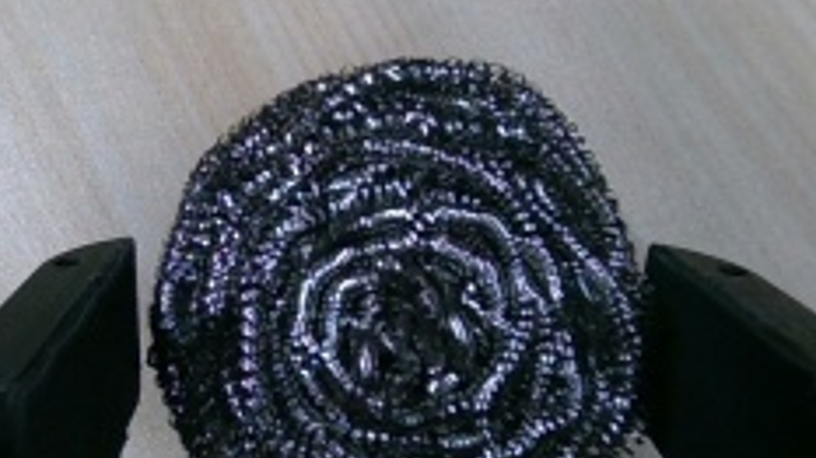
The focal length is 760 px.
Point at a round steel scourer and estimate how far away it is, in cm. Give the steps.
Position in the image: (397, 358)
Edges: (170, 404), (626, 234)
Apparent size = √((626 − 170)² + (404 − 234)²) = 487 px
True size ≈ 5.4 cm
Distance = focal length × true size / apparent size = 760 × 5.4 / 487 = 8.4 cm
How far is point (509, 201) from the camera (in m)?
0.081
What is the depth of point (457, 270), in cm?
8.0
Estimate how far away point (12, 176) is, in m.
0.122
